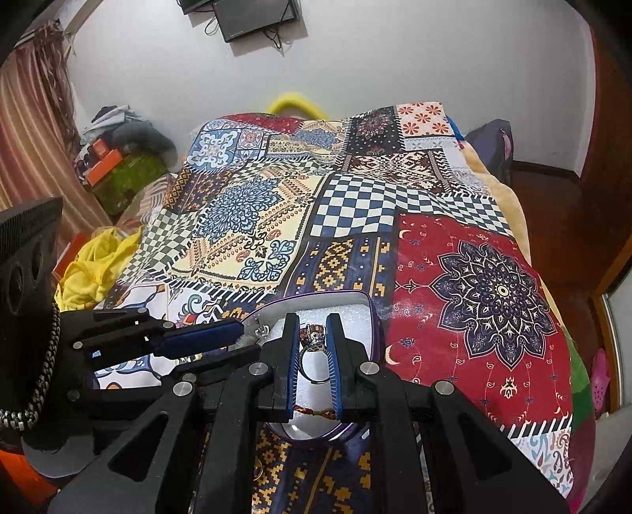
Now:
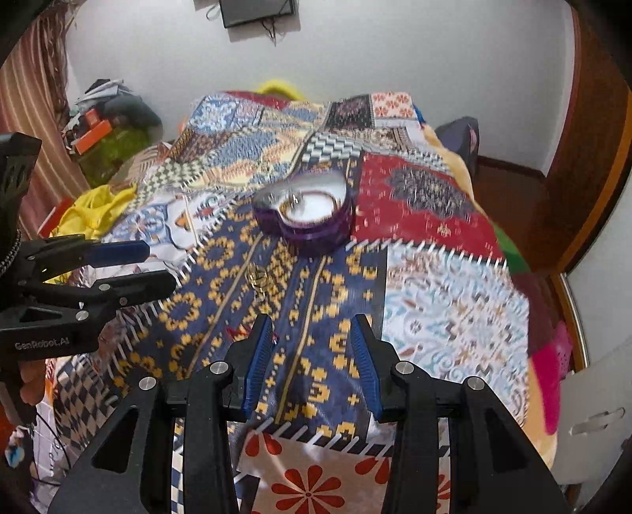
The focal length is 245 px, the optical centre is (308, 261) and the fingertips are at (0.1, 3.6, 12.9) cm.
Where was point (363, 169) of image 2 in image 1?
[400, 259]
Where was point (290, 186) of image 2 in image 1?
[289, 305]
